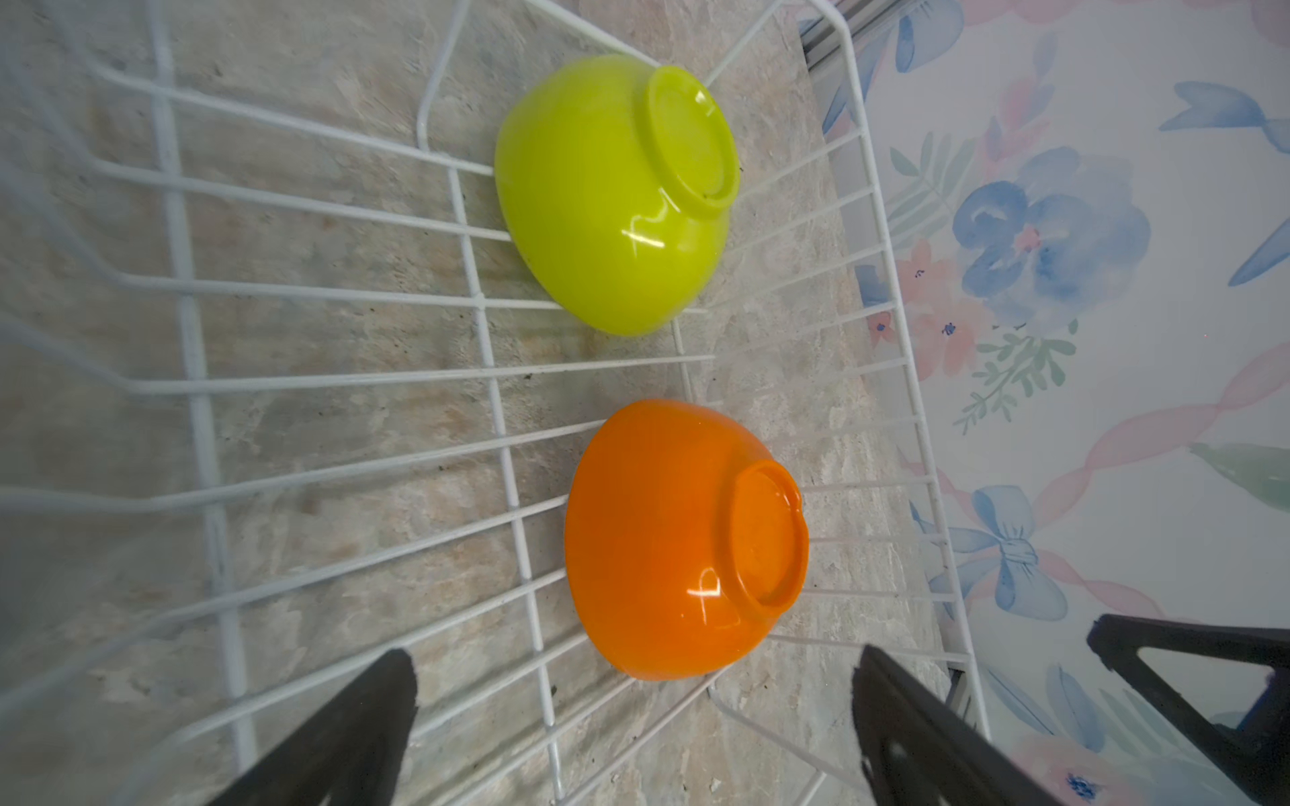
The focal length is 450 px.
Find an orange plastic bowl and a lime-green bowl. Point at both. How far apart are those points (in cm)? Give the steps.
Orange plastic bowl: at (687, 541), depth ≈ 15.6 cm
Lime-green bowl: at (615, 163), depth ≈ 16.0 cm
Difference across the image ≈ 12.7 cm
Depth difference = 16.0 - 15.6 = 0.4 cm
Distance = sqrt(difference across the image^2 + depth difference^2) = sqrt(12.7^2 + 0.4^2) = 12.7 cm
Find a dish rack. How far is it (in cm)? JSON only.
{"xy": [172, 191], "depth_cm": 13.6}
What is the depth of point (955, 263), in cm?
48.8
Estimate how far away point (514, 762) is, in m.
0.177
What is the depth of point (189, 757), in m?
0.122
